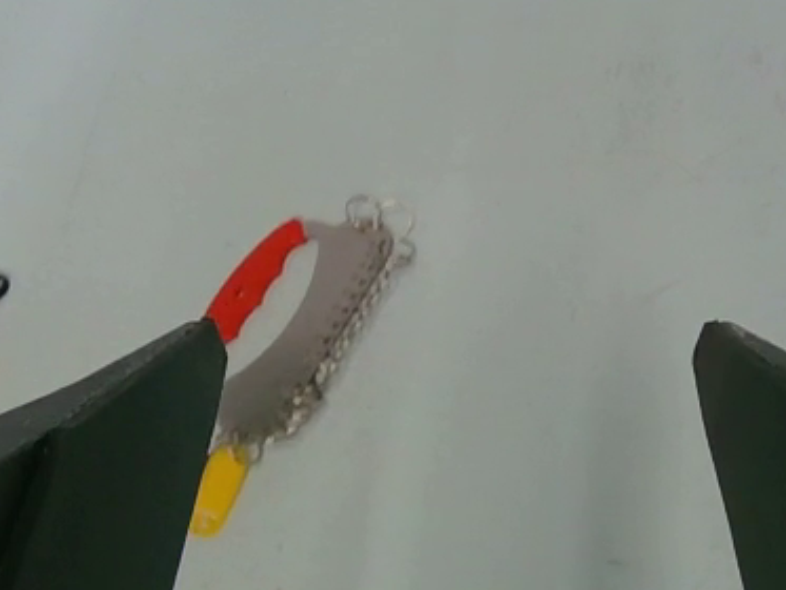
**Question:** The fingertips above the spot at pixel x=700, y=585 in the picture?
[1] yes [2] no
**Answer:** [1]

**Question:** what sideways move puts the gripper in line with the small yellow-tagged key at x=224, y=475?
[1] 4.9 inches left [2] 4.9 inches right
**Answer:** [1]

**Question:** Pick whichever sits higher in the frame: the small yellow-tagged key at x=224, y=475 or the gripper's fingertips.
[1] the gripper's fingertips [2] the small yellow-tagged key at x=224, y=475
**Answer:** [1]

